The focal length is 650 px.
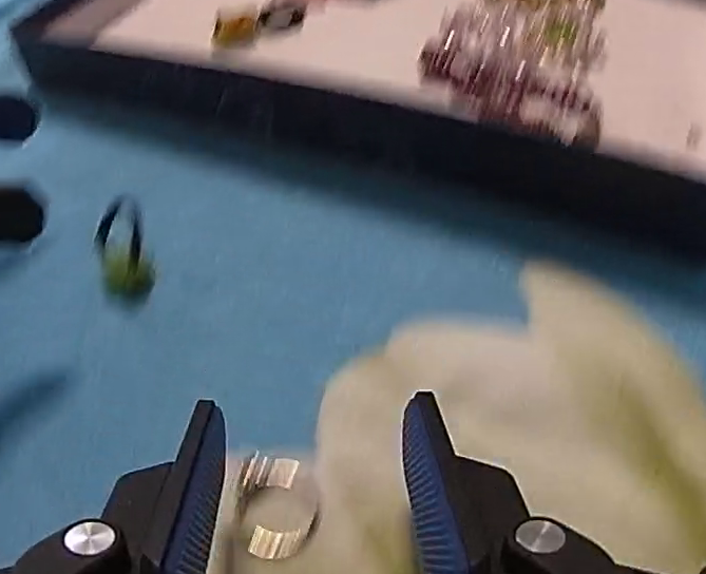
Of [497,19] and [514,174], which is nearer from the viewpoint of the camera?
[514,174]

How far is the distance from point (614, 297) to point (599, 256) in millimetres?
14

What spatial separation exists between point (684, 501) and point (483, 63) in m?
0.172

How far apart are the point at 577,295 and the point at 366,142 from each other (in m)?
0.079

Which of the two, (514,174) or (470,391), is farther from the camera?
(514,174)

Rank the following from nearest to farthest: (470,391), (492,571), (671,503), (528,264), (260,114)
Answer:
(492,571), (671,503), (470,391), (528,264), (260,114)

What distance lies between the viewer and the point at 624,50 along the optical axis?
0.772ft

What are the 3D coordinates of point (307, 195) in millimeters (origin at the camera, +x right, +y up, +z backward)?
(-14, 28, -200)

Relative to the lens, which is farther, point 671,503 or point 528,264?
point 528,264

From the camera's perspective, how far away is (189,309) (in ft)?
0.580

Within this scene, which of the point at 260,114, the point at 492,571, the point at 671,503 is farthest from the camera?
the point at 260,114

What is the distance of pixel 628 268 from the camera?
0.169 meters

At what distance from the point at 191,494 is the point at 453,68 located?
19.0 cm

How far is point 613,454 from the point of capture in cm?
13.6

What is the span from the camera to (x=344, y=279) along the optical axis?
178 millimetres

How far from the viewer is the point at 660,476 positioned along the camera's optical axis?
130 millimetres

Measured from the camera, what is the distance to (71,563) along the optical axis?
0.229 feet

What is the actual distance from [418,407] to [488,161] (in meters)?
0.086

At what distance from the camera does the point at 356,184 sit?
7.94 inches

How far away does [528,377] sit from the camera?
0.499ft

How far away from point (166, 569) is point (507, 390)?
9.6cm

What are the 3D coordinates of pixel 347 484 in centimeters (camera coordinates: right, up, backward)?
(-0.1, -4.4, -14.0)

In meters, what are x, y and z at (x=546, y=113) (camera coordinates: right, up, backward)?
(0.067, 0.059, -0.212)
